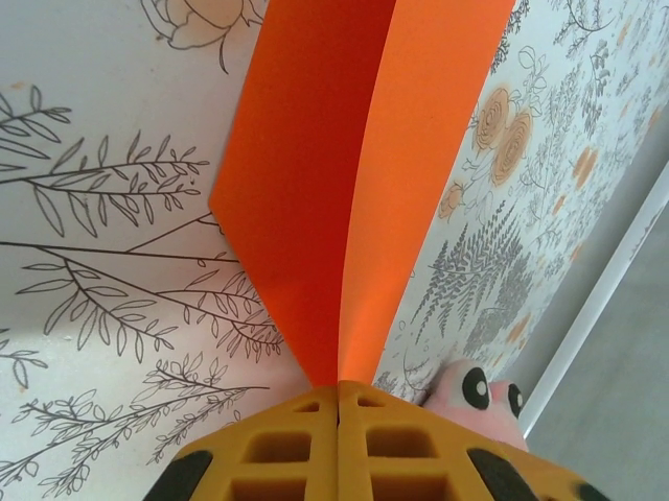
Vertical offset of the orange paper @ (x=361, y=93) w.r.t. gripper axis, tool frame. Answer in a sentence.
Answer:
Relative to where the jaws point in the wrist view, the orange paper is 2.6 inches up.
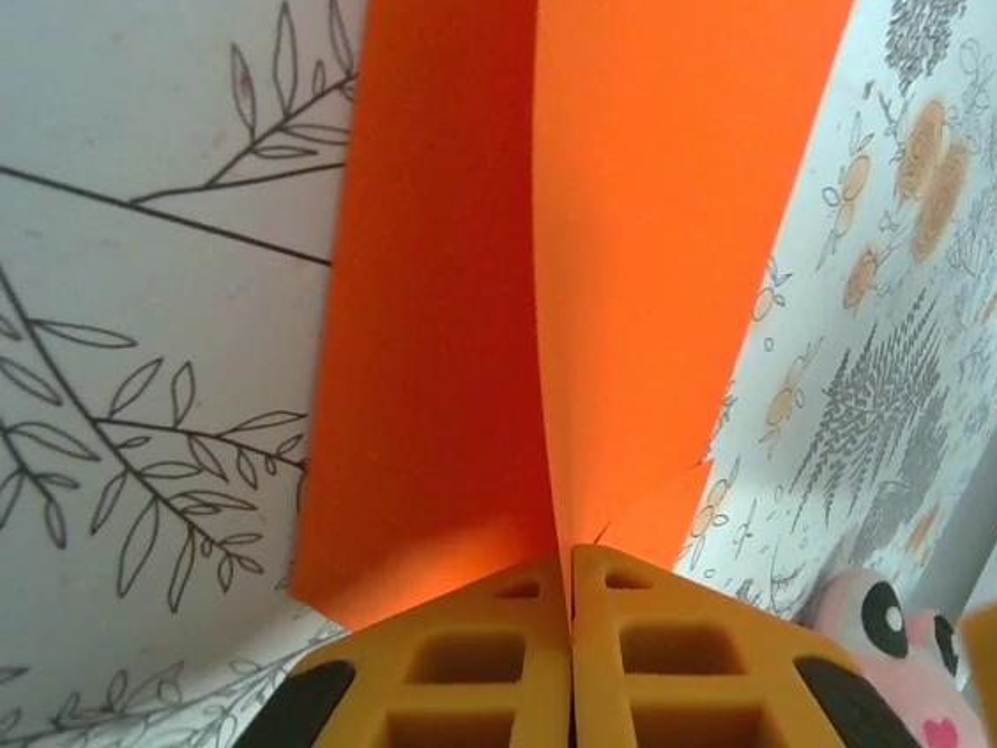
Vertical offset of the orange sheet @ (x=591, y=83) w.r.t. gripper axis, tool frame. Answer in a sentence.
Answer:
Relative to where the jaws point in the wrist view, the orange sheet is 2.4 inches up.
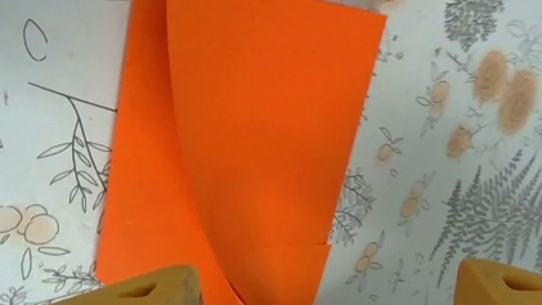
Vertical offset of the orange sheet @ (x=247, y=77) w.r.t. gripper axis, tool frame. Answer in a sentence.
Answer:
Relative to where the jaws point in the wrist view, the orange sheet is 0.2 inches up.
